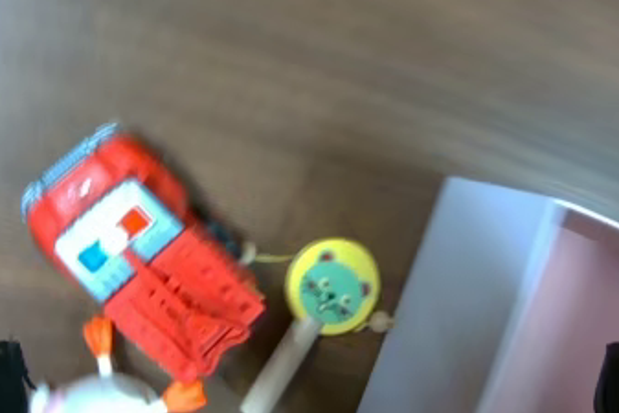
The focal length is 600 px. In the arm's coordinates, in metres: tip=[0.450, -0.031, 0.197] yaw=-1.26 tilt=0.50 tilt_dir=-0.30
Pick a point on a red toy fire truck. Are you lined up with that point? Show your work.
Red toy fire truck: at (123, 232)
Going straight down, the gripper lands at: (202, 225)
Error right in the picture ≈ -0.029 m
Error up in the picture ≈ 0.001 m
Picture right, in the arm's axes = (cos(yaw), sin(yaw)) = (cos(-1.26), sin(-1.26)) = (0.306, -0.952)
Picture up, in the arm's axes = (-sin(yaw), cos(yaw)) = (0.952, 0.306)
Move = error right * picture right + error up * picture up = -0.029 * (0.306, -0.952) + 0.001 * (0.952, 0.306) = (-0.008, 0.028) m
Target = tip + move = (0.450, -0.031) + (-0.008, 0.028) = (0.442, -0.003) m
Distance to move = sqrt((-0.008)^2 + 0.028^2) = 0.029 m
Lined up (within 0.02 m)? 0.029 >= 0.02, so no
